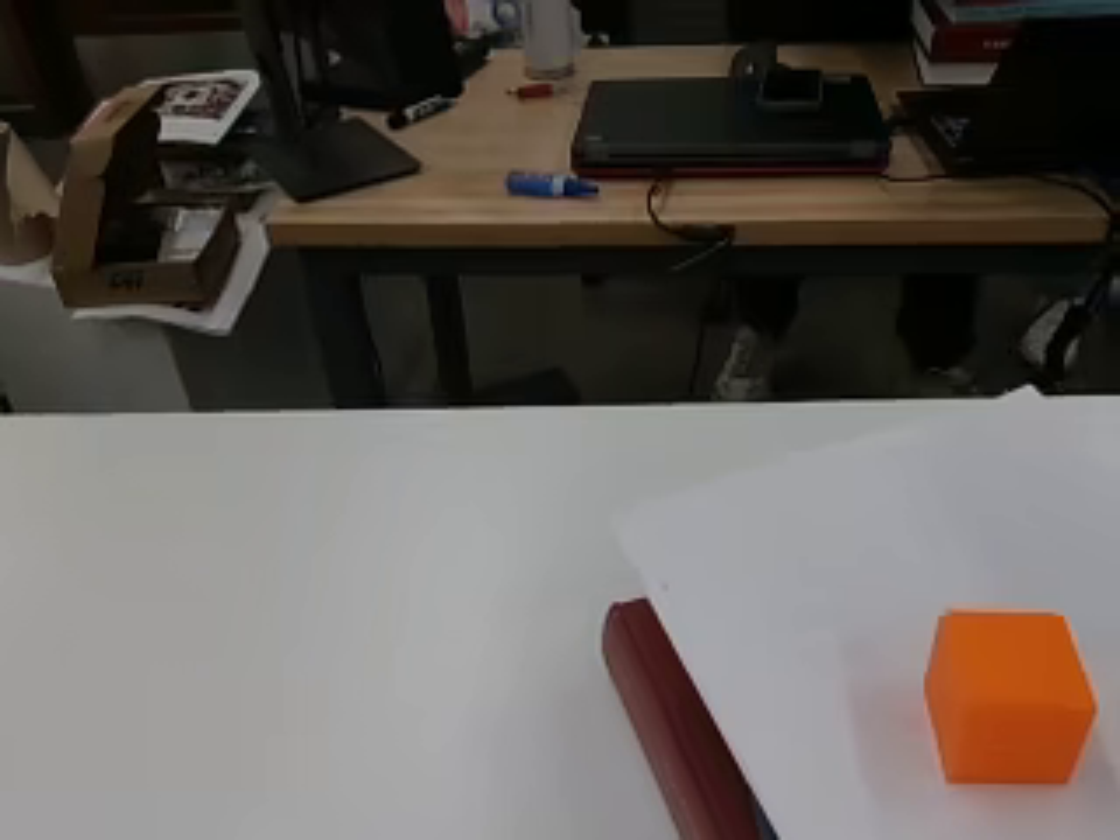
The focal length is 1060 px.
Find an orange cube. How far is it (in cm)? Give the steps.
Position in the image: (1009, 694)
Endpoints: (1011, 610), (1011, 782)
Size in the image = 782 - 610 = 172 px
True size ≈ 5.6 cm
Distance from the camera = focal length * true size / size in the image = 1060 * 5.6 / 172 = 34.5 cm
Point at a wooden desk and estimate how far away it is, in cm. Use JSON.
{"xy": [701, 187], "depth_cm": 124.3}
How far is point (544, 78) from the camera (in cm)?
156.6
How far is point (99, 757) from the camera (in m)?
0.51
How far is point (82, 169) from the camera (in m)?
1.40
